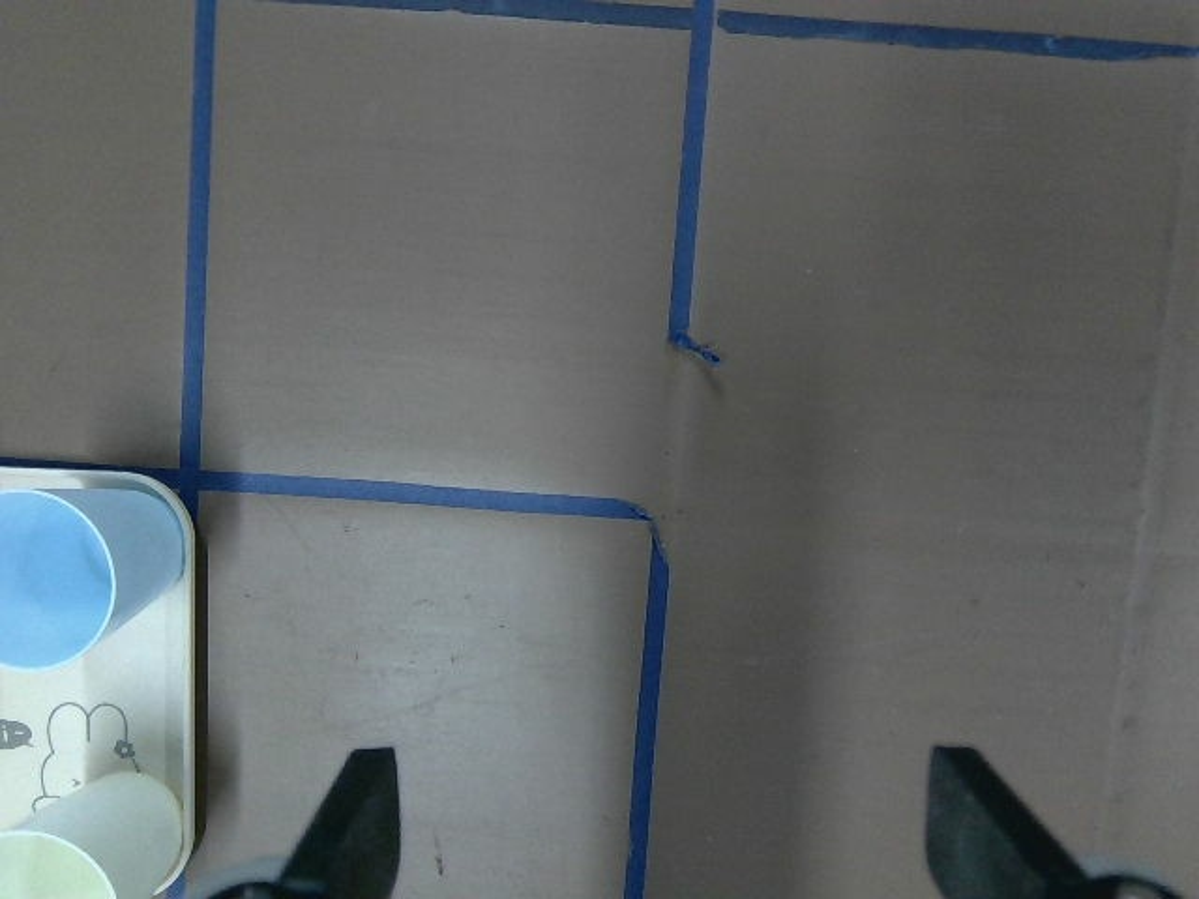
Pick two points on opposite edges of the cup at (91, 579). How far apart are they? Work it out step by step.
Real size ≈ 7.1 cm
Edge pixels: (91, 489), (91, 647)
Apparent size = 647 - 489 = 158 px
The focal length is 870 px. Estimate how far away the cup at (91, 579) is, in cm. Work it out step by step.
Depth = focal length · real size / apparent size = 870 · 7.1 / 158 = 39.1 cm
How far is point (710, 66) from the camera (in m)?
0.419
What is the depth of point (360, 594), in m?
0.442
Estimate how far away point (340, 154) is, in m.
0.423
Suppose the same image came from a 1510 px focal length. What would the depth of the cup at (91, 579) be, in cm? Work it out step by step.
Depth = focal length · real size / apparent size = 1510 · 7.1 / 158 = 67.9 cm
